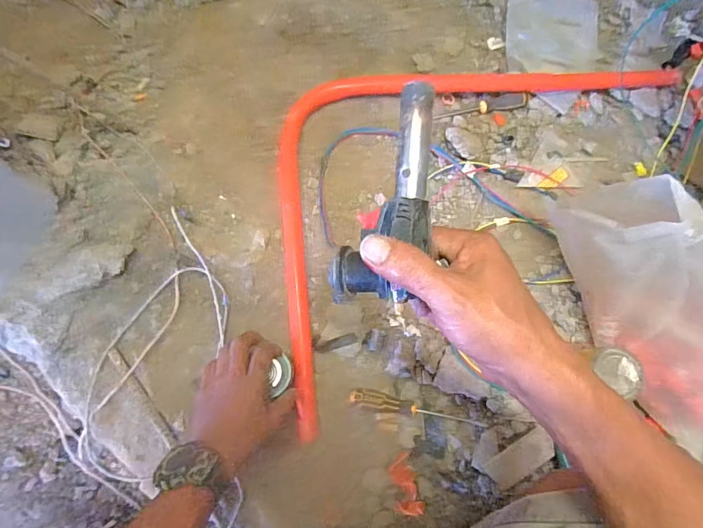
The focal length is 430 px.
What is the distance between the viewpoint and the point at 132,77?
862 mm

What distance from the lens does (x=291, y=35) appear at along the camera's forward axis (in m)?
0.785

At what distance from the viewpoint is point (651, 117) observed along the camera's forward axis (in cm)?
87.6

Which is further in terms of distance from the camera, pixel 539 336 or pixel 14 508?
pixel 14 508

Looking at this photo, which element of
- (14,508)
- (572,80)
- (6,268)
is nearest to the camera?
(6,268)

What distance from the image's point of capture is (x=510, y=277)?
258 mm

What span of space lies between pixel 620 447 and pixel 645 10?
3.785 feet

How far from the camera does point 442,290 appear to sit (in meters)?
0.246

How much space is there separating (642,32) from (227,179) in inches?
39.01

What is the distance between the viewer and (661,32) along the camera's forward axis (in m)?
0.947

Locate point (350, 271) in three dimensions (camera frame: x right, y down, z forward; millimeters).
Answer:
(0, 5, 289)

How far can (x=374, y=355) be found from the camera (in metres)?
0.720

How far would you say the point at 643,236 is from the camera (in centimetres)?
53.8

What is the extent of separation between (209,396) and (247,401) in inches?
2.05

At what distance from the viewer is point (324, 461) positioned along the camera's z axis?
2.244ft

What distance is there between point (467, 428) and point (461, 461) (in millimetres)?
50

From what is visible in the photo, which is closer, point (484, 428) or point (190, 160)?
point (484, 428)

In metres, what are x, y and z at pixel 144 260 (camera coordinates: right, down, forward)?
(-0.327, -0.006, 0.700)

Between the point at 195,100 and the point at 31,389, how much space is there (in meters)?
0.554

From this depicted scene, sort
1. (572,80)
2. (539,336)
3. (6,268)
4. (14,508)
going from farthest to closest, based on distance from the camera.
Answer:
1. (572,80)
2. (14,508)
3. (6,268)
4. (539,336)

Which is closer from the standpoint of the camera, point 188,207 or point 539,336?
point 539,336

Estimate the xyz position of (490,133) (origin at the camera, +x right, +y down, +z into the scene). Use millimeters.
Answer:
(282, -264, 850)

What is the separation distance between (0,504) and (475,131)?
1.022 meters
